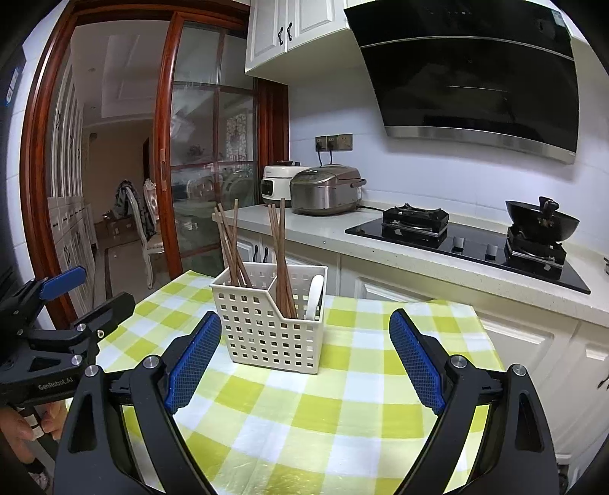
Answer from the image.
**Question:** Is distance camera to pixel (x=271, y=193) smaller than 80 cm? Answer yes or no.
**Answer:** No

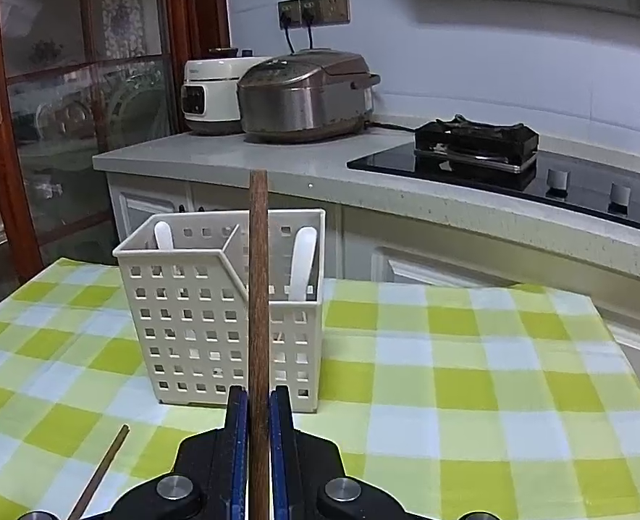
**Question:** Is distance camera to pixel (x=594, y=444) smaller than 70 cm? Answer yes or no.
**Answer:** Yes

